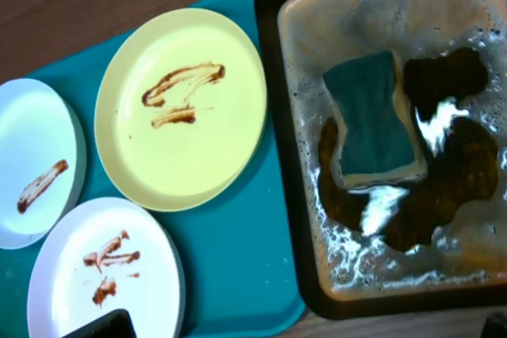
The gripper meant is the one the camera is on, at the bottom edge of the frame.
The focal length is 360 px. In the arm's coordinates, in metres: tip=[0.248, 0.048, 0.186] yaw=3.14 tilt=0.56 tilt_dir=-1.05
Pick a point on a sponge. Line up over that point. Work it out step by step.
Sponge: pixel (373, 117)
Going straight down, the gripper lands at: (380, 257)
Error right in the image: about -0.002 m
Error up in the image: about 0.102 m
Image right, in the arm's axes = (cos(yaw), sin(yaw)) = (cos(3.14), sin(3.14)) = (-1.000, 0.002)
Image up, in the arm's axes = (-sin(yaw), cos(yaw)) = (-0.002, -1.000)
Move = error right * image right + error up * image up = -0.002 * (-1.000, 0.002) + 0.102 * (-0.002, -1.000) = (0.002, -0.102) m
Target = tip + move = (0.248, 0.048) + (0.002, -0.102) = (0.250, -0.054) m
Length of the move = sqrt(0.002^2 + (-0.102)^2) = 0.102 m
Already lined up (within 0.02 m)? 0.102 >= 0.02, so no
